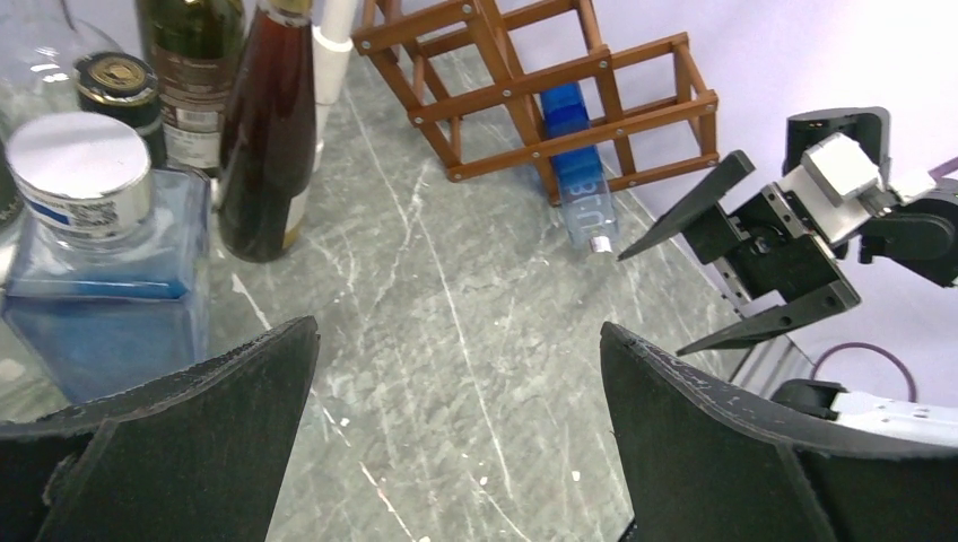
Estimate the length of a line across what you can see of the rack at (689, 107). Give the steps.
Real size: about 36.5 cm
Edges: (400, 102), (717, 102)
Size in pixels = 717 - 400 = 317 px
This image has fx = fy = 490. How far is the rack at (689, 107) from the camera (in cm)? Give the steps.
Depth = focal length * real size / size in pixels = 490 * 36.5 / 317 = 56.4 cm
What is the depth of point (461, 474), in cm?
45.7
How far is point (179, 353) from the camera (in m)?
0.202
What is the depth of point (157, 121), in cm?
21.5
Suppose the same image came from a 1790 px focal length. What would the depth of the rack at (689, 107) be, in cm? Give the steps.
Depth = focal length * real size / size in pixels = 1790 * 36.5 / 317 = 206.1 cm
